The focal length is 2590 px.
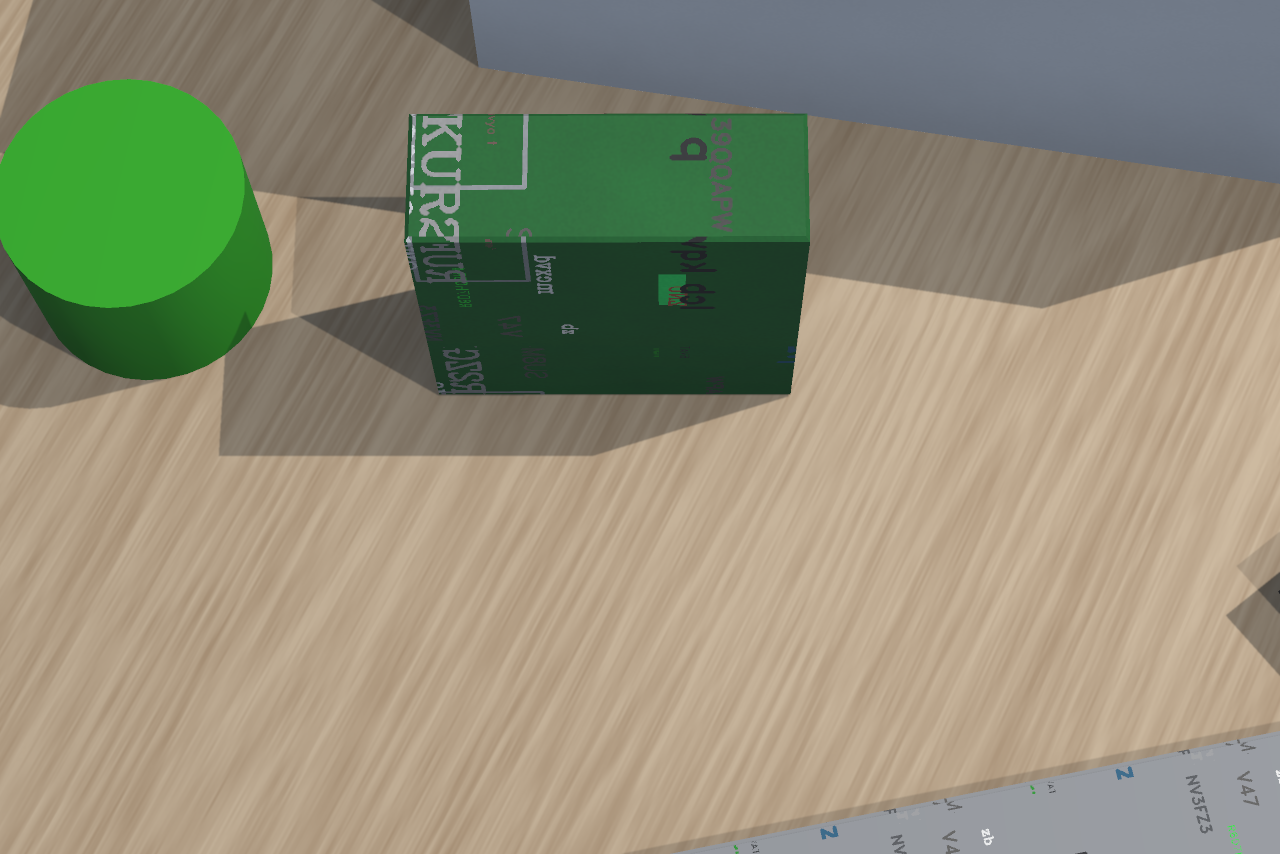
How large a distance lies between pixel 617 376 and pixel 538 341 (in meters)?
0.024

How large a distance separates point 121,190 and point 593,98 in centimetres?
10.8

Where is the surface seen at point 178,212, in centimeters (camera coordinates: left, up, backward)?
(9.1, 4.2, -51.1)

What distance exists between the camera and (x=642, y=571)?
1.726ft

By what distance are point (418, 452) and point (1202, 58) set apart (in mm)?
177

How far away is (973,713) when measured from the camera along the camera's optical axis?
20.29 inches

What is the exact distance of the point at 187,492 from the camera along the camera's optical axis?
0.533 m

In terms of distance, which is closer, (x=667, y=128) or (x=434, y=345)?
(x=667, y=128)

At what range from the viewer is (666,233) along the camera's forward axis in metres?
0.465

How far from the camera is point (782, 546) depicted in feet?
1.731

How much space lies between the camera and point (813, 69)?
1.775ft

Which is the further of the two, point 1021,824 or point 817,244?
point 817,244

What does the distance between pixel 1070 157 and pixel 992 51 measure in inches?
1.77

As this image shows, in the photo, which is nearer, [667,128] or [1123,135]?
[667,128]

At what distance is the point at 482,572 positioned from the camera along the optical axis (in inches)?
20.72

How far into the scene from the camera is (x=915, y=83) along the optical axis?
1.770 ft

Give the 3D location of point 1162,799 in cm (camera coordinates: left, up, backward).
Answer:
(-9.7, -6.9, -48.2)
